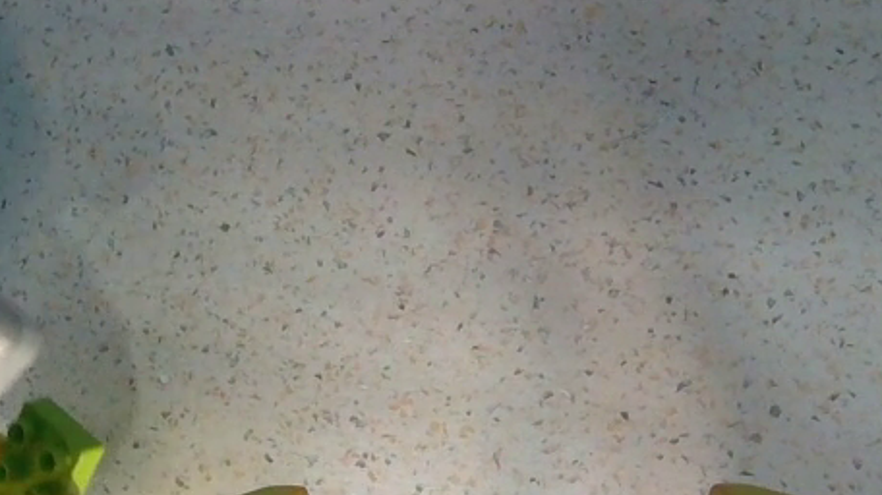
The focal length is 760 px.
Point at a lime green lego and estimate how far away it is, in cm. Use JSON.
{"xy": [53, 457], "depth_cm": 25.6}
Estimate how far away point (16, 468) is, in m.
0.256
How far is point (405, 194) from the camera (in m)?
0.269
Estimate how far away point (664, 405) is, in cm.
24.4
